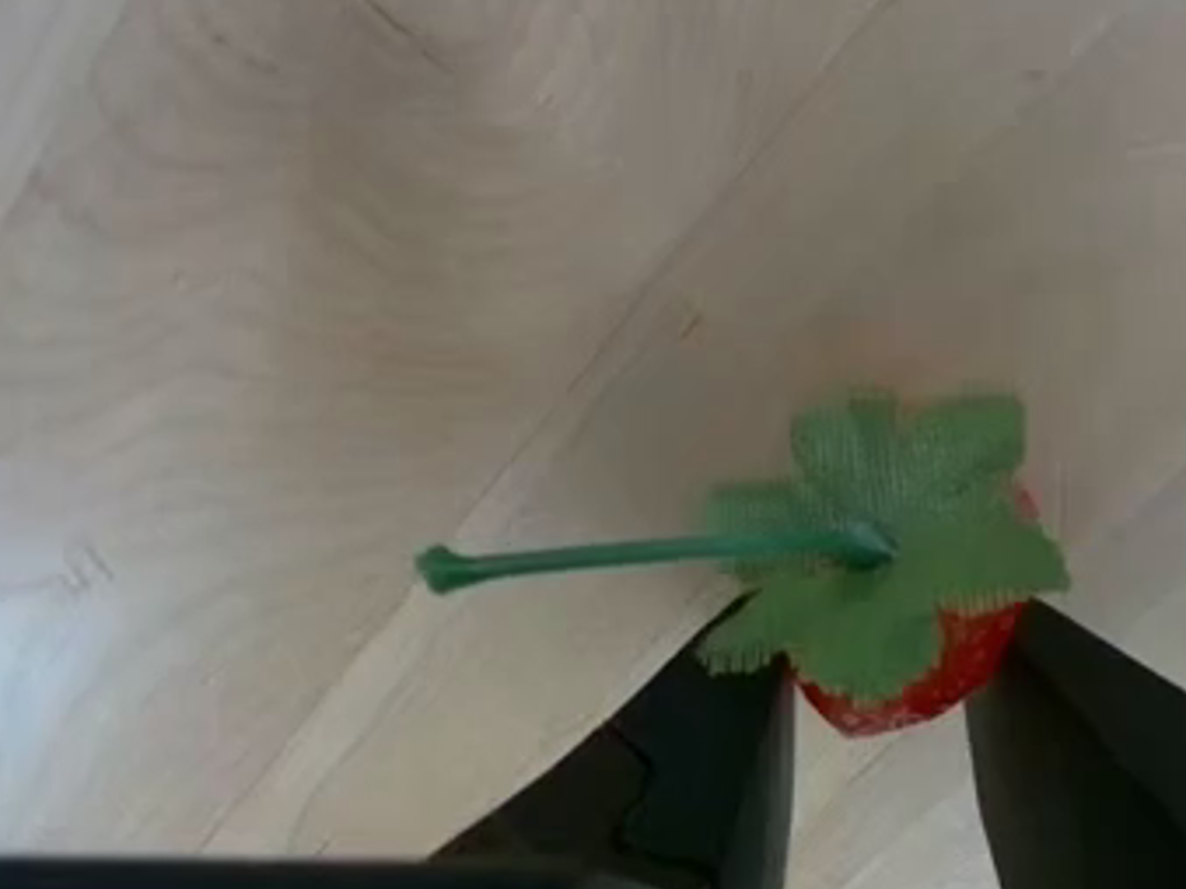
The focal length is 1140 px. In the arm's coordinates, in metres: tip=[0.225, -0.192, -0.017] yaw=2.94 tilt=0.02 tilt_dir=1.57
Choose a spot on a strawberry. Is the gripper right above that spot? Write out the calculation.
Strawberry: pixel (911, 642)
Going straight down, the gripper lands at: (849, 631)
Error right in the picture ~ 0.004 m
Error up in the picture ~ 0.007 m
Picture right, in the arm's axes = (cos(yaw), sin(yaw)) = (cos(2.94), sin(2.94)) = (-0.980, 0.200)
Picture up, in the arm's axes = (-sin(yaw), cos(yaw)) = (-0.200, -0.980)
Move = error right * picture right + error up * picture up = 0.004 * (-0.980, 0.200) + 0.007 * (-0.200, -0.980) = (-0.005, -0.006) m
Target = tip + move = (0.225, -0.192) + (-0.005, -0.006) = (0.220, -0.198) m
Length of the move = sqrt((-0.005)**2 + (-0.006)**2) = 0.008 m
Lined up (within 0.02 m)? 0.008 < 0.02, so yes
